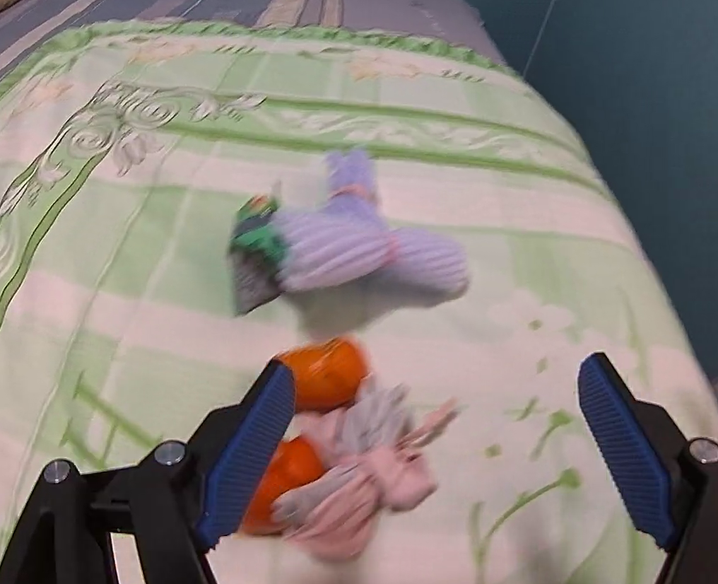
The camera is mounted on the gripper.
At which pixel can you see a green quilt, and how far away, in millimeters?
82,300, 288mm
